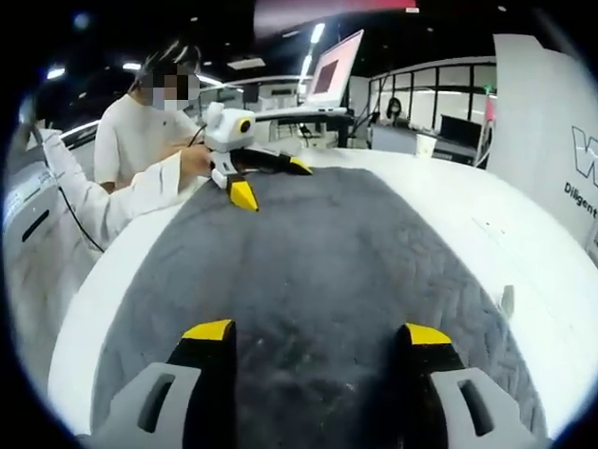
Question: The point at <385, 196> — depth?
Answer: 0.284 m

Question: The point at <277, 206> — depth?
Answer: 0.259 m

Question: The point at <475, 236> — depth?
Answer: 0.195 m

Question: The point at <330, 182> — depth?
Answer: 0.332 m

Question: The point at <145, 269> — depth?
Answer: 0.161 m

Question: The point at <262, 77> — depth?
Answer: 5.131 m

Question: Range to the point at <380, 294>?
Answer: 0.136 m

